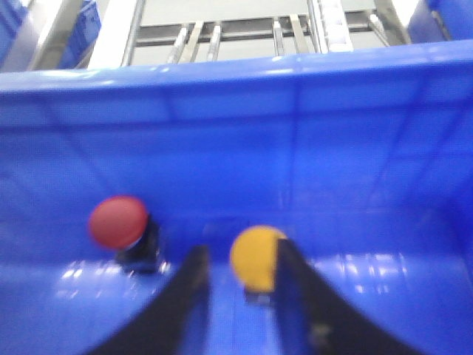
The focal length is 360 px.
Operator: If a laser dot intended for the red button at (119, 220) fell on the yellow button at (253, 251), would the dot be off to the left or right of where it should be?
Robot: right
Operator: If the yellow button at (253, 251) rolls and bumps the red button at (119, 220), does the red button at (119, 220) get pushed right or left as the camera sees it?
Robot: left
